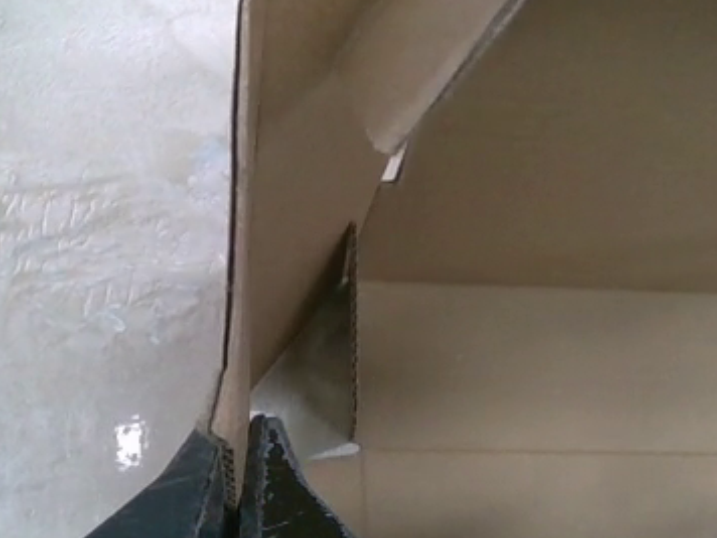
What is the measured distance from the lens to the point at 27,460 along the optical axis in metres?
0.23

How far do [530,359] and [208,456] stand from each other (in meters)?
0.18

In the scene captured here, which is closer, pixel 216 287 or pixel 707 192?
pixel 707 192

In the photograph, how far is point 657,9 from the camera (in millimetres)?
166

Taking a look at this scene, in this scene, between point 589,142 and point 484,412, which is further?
point 484,412

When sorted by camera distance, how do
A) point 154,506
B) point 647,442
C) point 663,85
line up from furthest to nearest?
point 647,442 → point 663,85 → point 154,506

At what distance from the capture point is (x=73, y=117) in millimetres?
267

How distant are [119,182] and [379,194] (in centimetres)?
9.5

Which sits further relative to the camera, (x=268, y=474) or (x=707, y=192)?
(x=707, y=192)

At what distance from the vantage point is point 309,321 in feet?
0.86

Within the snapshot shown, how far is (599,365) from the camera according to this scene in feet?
0.92

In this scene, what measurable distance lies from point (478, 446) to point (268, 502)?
0.577ft

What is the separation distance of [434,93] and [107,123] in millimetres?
169

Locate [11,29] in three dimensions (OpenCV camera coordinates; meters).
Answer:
(-0.123, -0.085, 0.271)

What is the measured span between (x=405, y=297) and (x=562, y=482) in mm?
81

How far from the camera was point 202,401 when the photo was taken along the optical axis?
0.25 m

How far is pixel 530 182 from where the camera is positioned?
0.733ft

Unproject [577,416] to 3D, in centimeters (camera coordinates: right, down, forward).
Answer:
(7.4, 5.1, 27.4)

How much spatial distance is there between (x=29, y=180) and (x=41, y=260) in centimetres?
2.9

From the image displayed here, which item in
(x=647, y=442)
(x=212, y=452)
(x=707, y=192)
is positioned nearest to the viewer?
(x=212, y=452)

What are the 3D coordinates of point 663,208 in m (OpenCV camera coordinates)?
(0.088, -0.017, 0.238)

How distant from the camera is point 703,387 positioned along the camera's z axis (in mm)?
285

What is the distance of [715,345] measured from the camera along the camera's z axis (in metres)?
0.29
